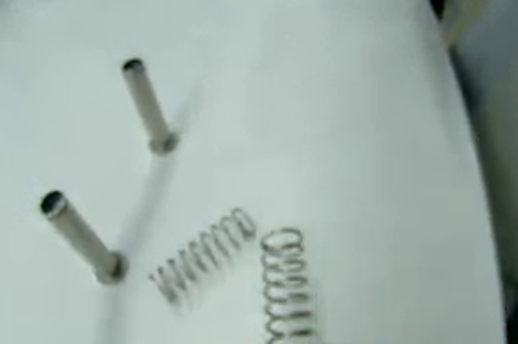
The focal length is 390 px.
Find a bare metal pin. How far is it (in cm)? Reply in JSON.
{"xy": [109, 263], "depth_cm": 16.3}
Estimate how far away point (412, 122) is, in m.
0.22
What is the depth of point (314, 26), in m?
0.29
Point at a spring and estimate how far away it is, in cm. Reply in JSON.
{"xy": [223, 238], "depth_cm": 18.2}
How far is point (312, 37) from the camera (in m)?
0.28
